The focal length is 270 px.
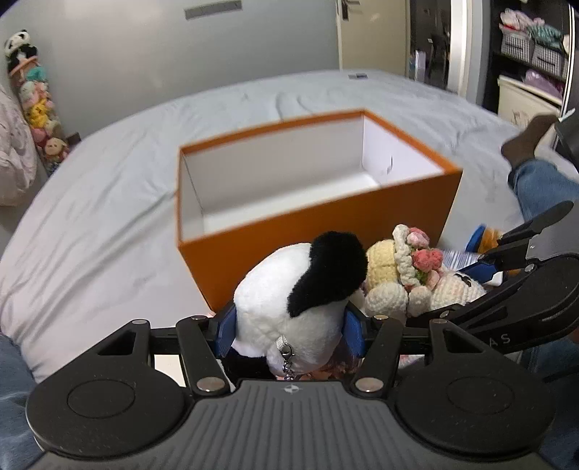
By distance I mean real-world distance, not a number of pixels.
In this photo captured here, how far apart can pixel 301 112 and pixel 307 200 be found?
0.44 m

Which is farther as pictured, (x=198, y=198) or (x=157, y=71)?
(x=157, y=71)

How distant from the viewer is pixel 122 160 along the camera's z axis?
0.63 meters

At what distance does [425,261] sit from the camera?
0.19m

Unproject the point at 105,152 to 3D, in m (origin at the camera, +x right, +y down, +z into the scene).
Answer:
(-0.631, -0.308, 0.725)

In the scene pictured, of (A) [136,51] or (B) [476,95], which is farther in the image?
(B) [476,95]

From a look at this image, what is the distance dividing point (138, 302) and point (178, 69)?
196.0cm

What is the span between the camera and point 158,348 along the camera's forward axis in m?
0.09

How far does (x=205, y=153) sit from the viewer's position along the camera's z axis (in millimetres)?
356

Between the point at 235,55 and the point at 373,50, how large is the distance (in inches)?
47.18

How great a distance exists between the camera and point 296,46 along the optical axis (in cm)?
173.0

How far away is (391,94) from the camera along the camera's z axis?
0.86m

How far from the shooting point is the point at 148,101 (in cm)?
163.2

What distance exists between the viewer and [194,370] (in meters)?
0.07

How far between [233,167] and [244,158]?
0.02 m

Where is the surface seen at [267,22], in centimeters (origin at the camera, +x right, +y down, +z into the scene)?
(-17.9, -166.4, 153.9)

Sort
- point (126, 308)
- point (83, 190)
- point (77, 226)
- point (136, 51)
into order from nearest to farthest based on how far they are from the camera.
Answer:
point (126, 308) → point (77, 226) → point (83, 190) → point (136, 51)
